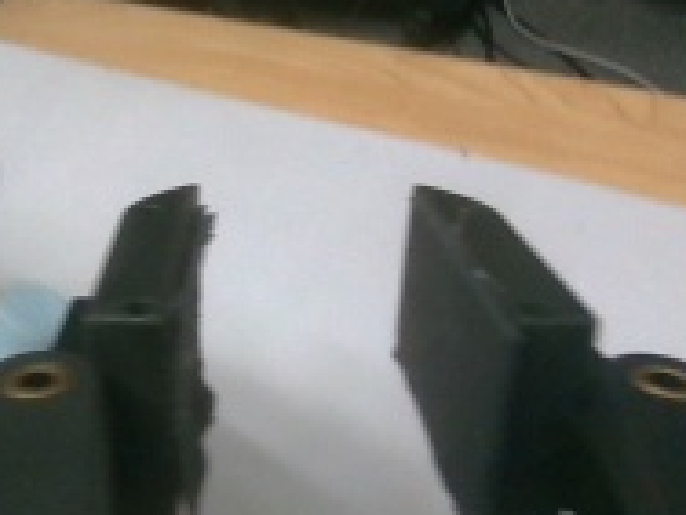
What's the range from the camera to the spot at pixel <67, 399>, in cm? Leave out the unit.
6.7
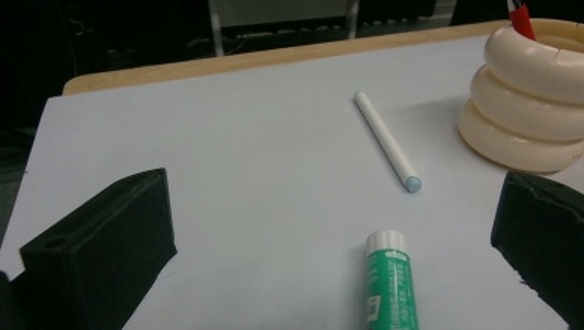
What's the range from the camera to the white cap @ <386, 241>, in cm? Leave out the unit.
18.4
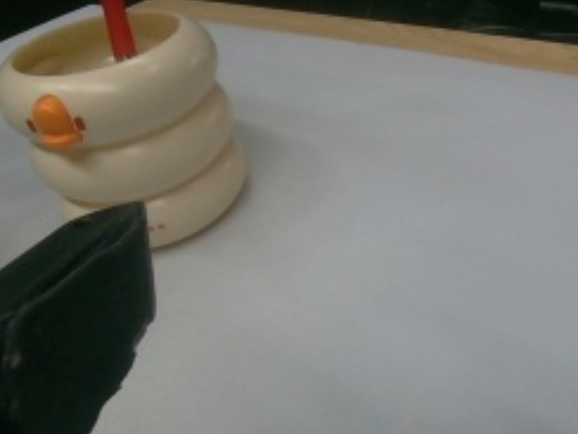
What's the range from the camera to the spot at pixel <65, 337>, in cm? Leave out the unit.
6.7
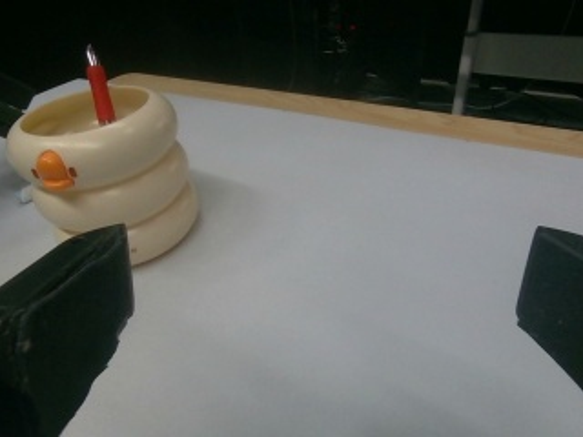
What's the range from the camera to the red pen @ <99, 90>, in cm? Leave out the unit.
26.4
